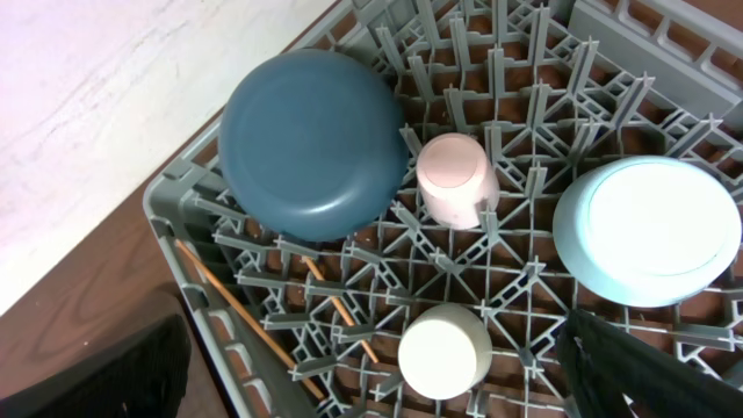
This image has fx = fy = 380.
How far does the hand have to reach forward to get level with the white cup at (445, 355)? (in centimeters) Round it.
13cm.

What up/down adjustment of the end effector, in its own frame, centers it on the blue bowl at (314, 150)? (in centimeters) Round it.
Down by 3cm.

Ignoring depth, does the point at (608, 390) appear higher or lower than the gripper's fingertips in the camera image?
Lower.

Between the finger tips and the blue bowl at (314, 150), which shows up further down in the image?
The finger tips.

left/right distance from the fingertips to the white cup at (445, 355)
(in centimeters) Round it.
Right by 6cm.

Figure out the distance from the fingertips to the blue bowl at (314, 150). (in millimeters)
276mm.

